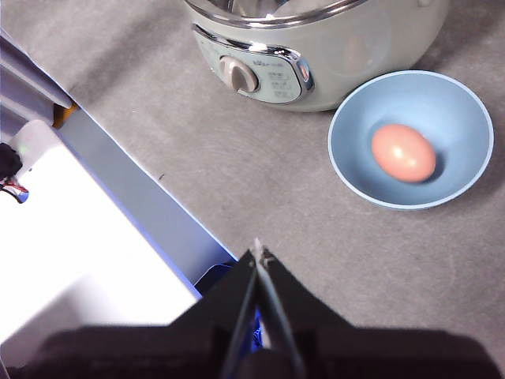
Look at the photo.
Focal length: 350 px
The egg width?
A) 41mm
B) 29mm
C) 59mm
A
Camera-to-egg range?
A) 614mm
B) 145mm
C) 1263mm
D) 299mm
D
From end to end, how long is the egg?
A) 59mm
B) 125mm
A
